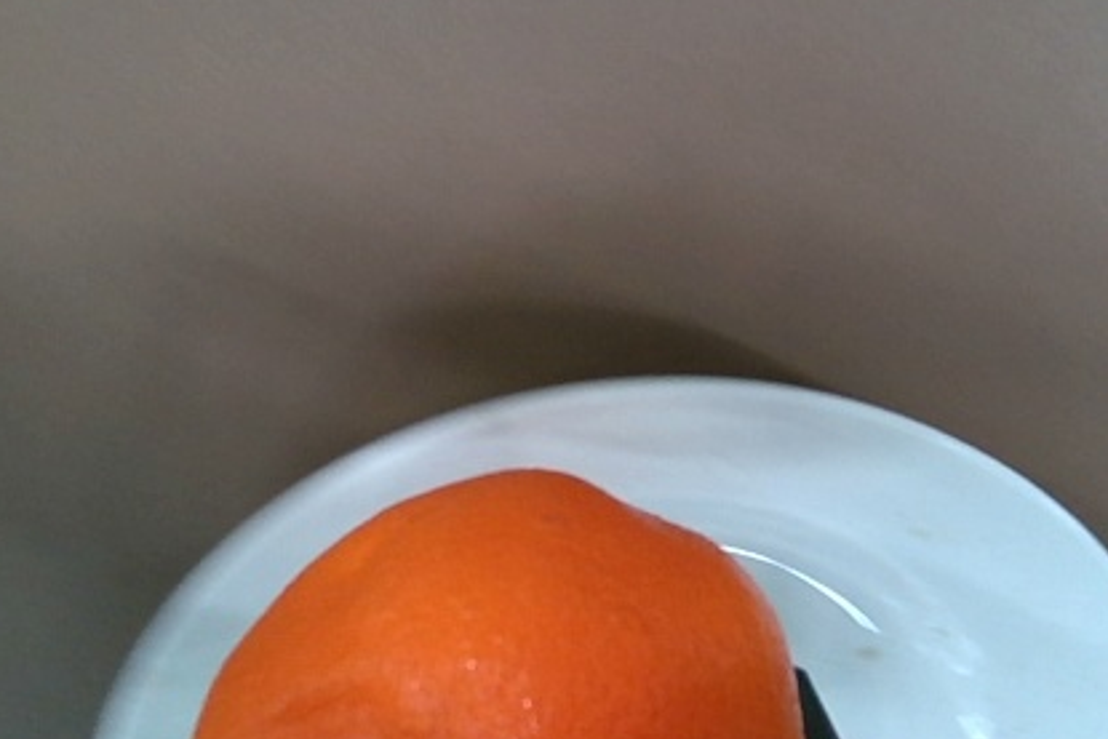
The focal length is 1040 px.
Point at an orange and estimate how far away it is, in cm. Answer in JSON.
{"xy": [511, 726], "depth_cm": 9.8}
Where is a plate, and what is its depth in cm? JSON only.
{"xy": [973, 638], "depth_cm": 20.8}
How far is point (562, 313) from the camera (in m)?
0.21
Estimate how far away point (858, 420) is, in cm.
18.0
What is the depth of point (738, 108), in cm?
19.5
